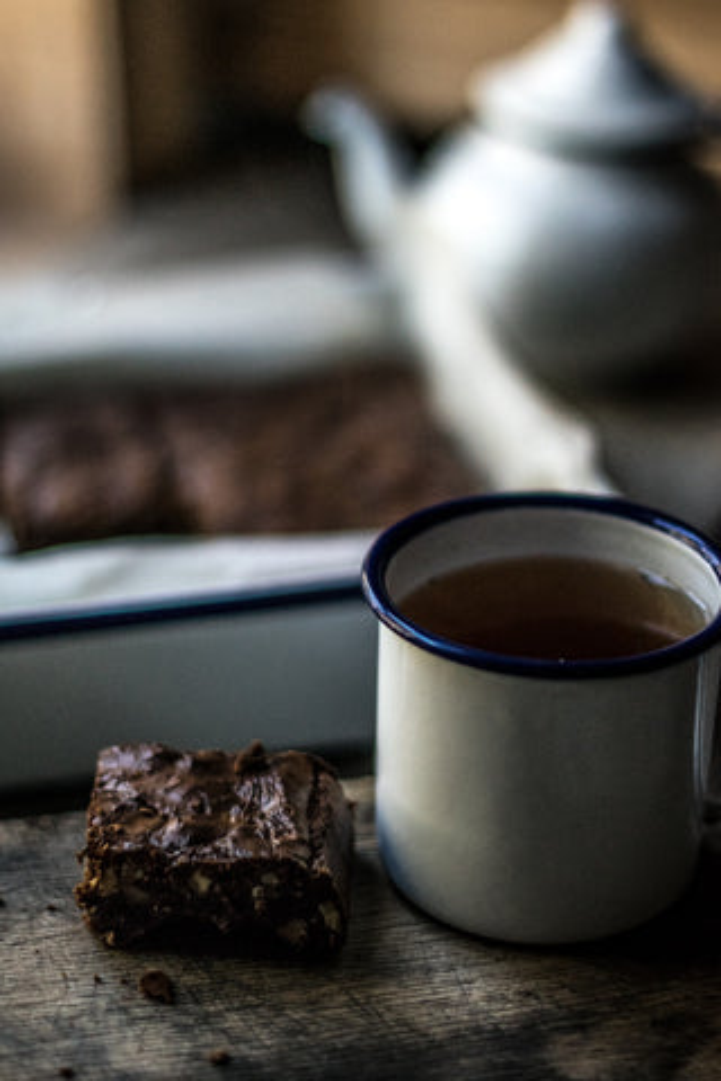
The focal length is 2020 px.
The tea in mug appears at a camera distance of 48.3 cm.
The camera sees the teapot spout at a depth of 83.7 cm.
How much farther the spot at pixel (611,228) is than the spot at pixel (307,651) from the camera: 20.9 cm.
The distance of the spot at pixel (508,275) from the tea in mug @ (555,609) is about 28.7 cm.
Along the camera's viewing axis, the spot at pixel (508,275) is 74.6 cm out.
Relative to the camera, the spot at pixel (357,305) sits at a depth of 79.6 cm.
A string stretched from the teapot spout @ (359,161) to the spot at pixel (307,651) would measure 36.1 cm.
